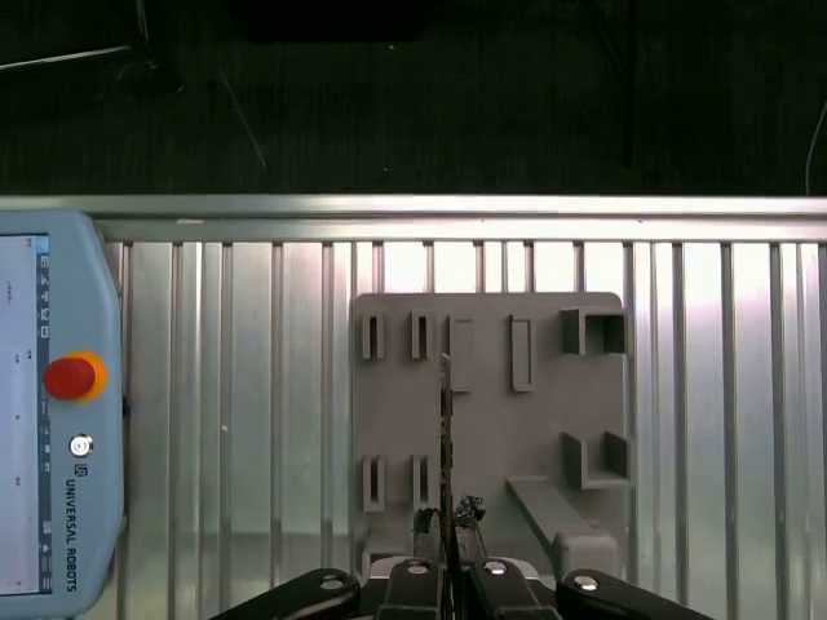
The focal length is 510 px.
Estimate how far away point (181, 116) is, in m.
1.201
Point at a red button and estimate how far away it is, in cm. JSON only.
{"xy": [70, 375], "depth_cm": 34.5}
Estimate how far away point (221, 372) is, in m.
0.398
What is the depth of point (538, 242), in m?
0.404
